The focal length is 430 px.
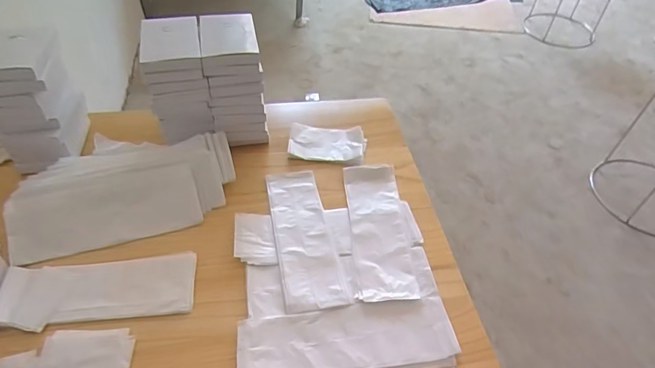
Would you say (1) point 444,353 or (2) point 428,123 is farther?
(2) point 428,123

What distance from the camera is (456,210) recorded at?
4.115 feet

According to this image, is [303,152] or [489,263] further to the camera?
[489,263]

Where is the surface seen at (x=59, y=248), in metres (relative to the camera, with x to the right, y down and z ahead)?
(-0.358, 0.086, 0.576)

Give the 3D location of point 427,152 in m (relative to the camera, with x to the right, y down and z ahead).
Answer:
(0.329, -0.103, 1.420)

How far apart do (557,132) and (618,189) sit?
0.284 m

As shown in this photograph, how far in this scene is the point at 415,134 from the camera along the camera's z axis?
1471 mm

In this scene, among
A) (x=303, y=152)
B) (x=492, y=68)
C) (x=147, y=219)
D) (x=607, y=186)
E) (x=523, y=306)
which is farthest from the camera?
(x=492, y=68)

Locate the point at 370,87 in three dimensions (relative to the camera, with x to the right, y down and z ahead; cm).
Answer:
(16.2, -36.7, 163.6)

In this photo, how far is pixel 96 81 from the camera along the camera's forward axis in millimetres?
1408

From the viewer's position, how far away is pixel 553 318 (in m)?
1.037

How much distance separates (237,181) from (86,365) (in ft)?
1.031

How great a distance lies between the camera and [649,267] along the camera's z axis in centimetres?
112.5

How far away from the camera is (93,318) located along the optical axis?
0.522m

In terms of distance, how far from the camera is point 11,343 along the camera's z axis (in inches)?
19.21

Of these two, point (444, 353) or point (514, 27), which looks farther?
point (514, 27)

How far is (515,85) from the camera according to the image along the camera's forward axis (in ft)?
5.435

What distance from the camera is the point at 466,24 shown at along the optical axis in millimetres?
2018

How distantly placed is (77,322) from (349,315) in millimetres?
327

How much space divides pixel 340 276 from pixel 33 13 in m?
1.298

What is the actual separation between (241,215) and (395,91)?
1074 mm

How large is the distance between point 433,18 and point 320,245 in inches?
67.91

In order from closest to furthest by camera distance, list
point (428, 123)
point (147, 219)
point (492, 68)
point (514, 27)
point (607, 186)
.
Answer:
1. point (147, 219)
2. point (607, 186)
3. point (428, 123)
4. point (492, 68)
5. point (514, 27)
